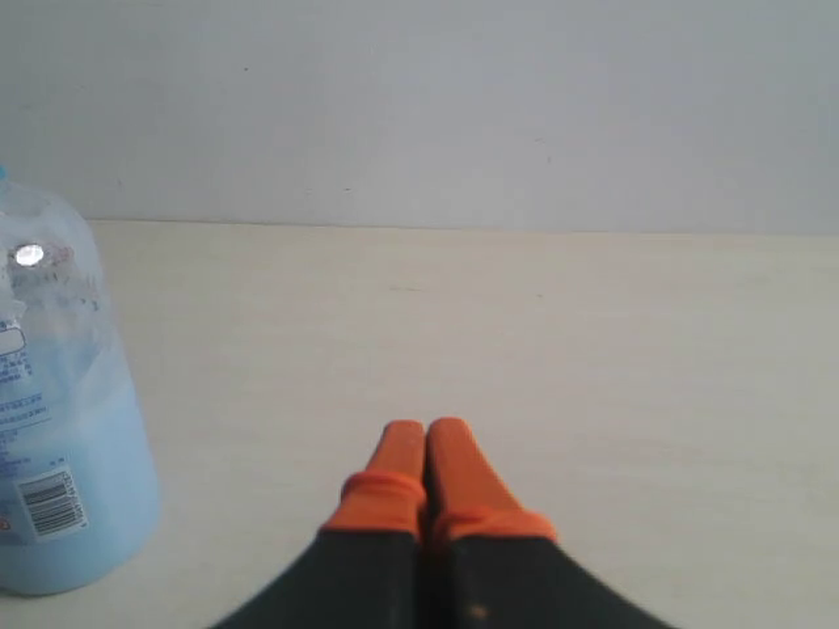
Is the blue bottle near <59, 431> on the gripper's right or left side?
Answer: Left
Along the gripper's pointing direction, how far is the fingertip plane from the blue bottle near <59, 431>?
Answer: Approximately 140 mm
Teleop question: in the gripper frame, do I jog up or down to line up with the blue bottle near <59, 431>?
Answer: Down
